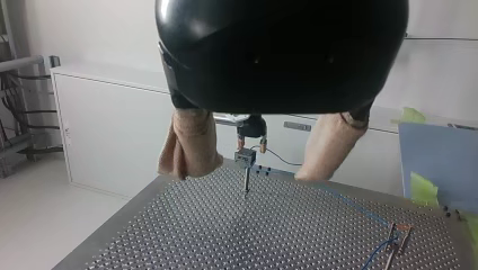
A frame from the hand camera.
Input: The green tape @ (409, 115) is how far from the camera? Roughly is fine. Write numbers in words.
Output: One hundred thirty-six centimetres.
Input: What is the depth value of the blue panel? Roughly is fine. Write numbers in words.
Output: One hundred sixteen centimetres.
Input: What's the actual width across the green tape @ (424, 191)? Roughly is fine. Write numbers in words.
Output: Seven centimetres.
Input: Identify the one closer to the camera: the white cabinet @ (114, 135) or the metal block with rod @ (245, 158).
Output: The metal block with rod.
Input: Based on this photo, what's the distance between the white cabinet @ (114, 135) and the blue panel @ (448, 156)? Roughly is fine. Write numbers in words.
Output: One hundred fifty-one centimetres.
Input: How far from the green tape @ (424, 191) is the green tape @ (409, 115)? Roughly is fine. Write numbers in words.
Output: Forty-seven centimetres.
